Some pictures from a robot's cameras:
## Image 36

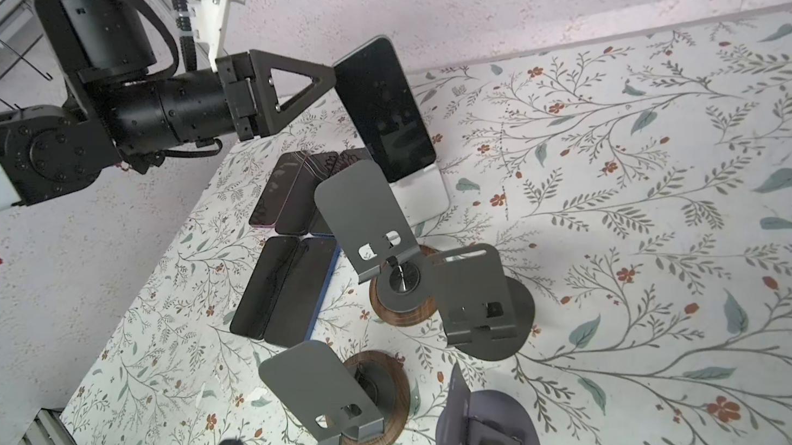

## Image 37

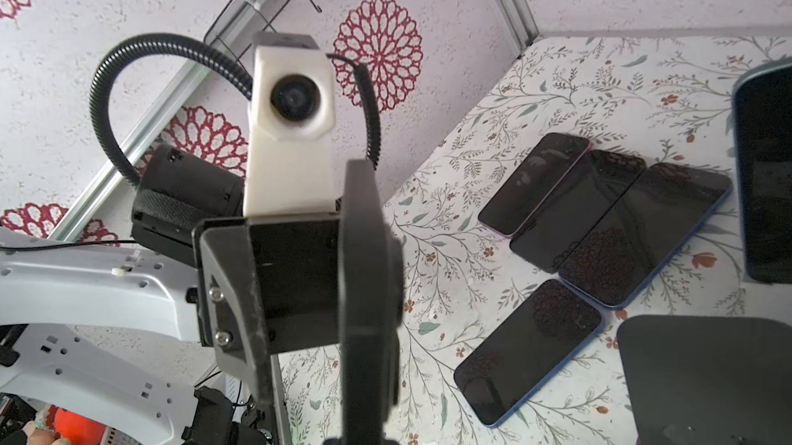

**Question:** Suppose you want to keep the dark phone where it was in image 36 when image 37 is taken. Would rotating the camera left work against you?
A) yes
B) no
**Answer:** A

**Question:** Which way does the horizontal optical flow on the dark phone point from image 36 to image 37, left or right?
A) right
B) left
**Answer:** A

